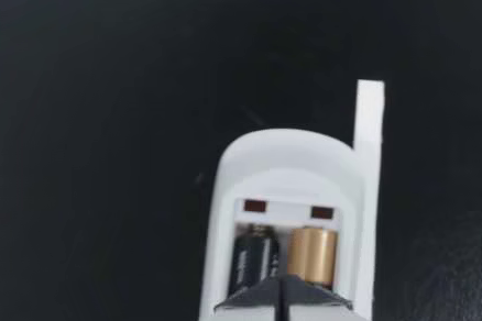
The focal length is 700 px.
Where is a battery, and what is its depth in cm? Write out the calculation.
Location: (255, 250)
Edge pixels: (232, 258), (279, 264)
Size in the image = √((279 − 232)² + (264 − 258)²) = 47 px
Actual size ≈ 1.4 cm
Depth = focal length × actual size / size in the image = 700 × 1.4 / 47 = 20.9 cm
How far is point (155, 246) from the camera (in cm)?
23.9
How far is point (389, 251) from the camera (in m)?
0.240
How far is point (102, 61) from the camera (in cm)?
25.6
